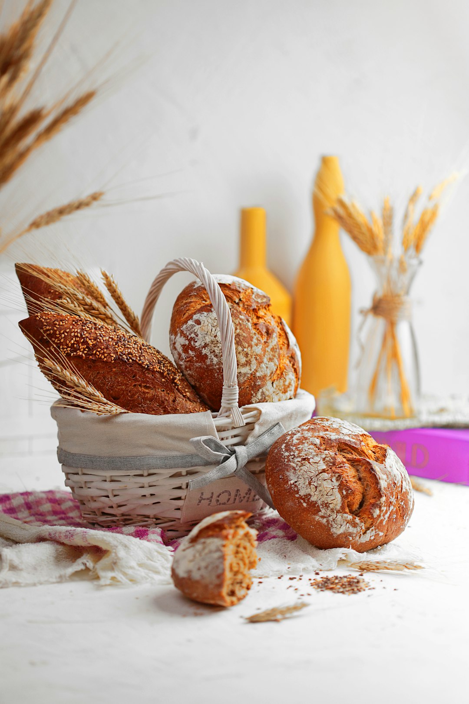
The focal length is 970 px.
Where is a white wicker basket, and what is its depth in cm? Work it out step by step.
Position in the image: (148, 440)
Endpoints: (85, 518), (235, 383)
Size in pixels = √((235 − 85)² + (518 − 383)²) = 202 px
Real size ≈ 17.8 cm
Depth = focal length × real size / size in pixels = 970 × 17.8 / 202 = 85.5 cm
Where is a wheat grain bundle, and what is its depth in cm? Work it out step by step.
Position in the image: (389, 296)
Endpoints: (385, 416), (389, 198)
Size in pixels = √((389 − 385)² + (416 − 198)²) = 218 px
Real size ≈ 26.7 cm
Depth = focal length × real size / size in pixels = 970 × 26.7 / 218 = 118.8 cm
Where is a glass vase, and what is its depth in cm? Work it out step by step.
Position in the image: (389, 344)
Endpoints: (385, 417), (394, 258)
Size in pixels = √((394 − 385)² + (417 − 258)²) = 159 px
Real size ≈ 19.5 cm
Depth = focal length × real size / size in pixels = 970 × 19.5 / 159 = 119.0 cm
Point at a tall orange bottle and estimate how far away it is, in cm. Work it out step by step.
Position in the image: (325, 293)
Endpoints: (316, 395), (327, 156)
Size in pixels = √((327 − 316)² + (395 − 156)²) = 239 px
Real size ≈ 33.3 cm
Depth = focal length × real size / size in pixels = 970 × 33.3 / 239 = 135.2 cm
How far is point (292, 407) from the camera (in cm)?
90.1
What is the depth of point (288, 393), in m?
0.92
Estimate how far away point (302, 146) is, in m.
1.42
